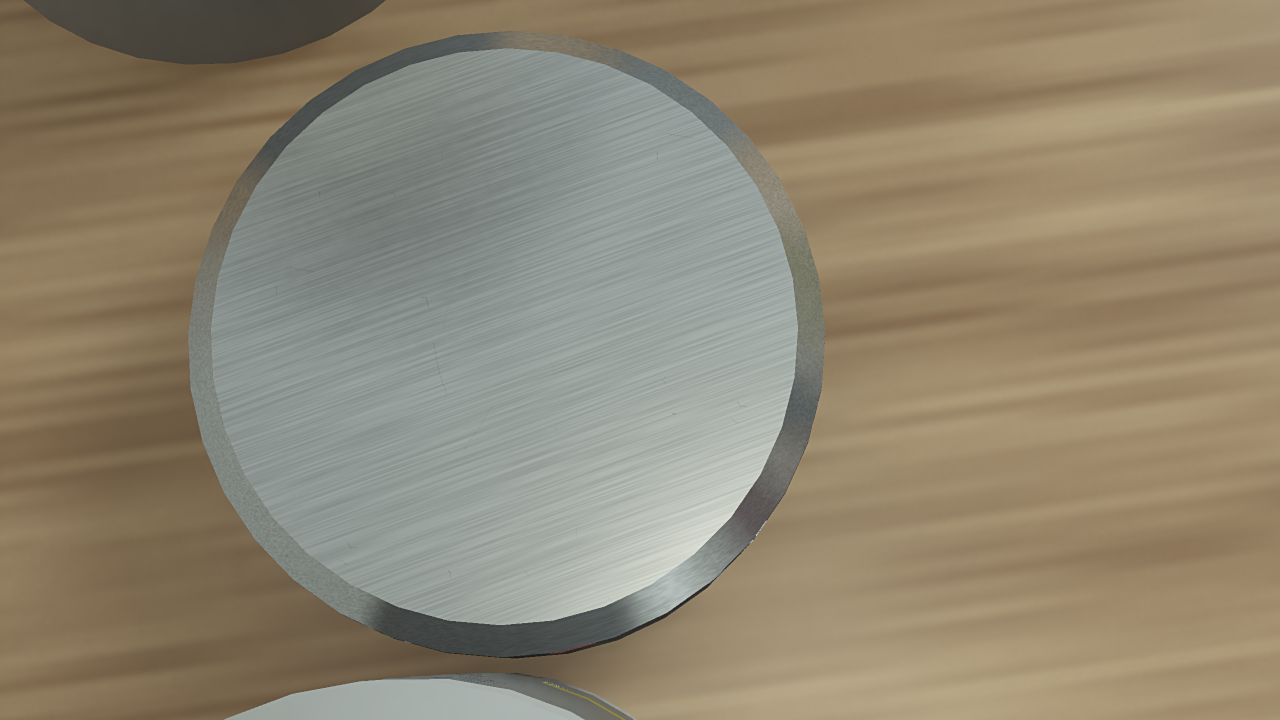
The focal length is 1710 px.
Looking at this photo, what's the depth of pixel (x=509, y=342)?
22.4 cm
The can located at (x=507, y=344) closer than 9 cm to the lens? Yes or no?
No
In terms of distance to the camera, which is greater: pixel (x=509, y=628) or pixel (x=1037, y=5)?
Pixel (x=1037, y=5)
Is pixel (x=981, y=474) less than 40 cm away from where the picture was taken? Yes or no?
Yes
Tell me the distance from the camera to pixel (x=212, y=358).
22.4 cm
From the viewpoint of this shot, is pixel (x=353, y=193) under 40 cm away? Yes or no?
Yes
i need the depth for pixel (x=859, y=536)
25.5 cm
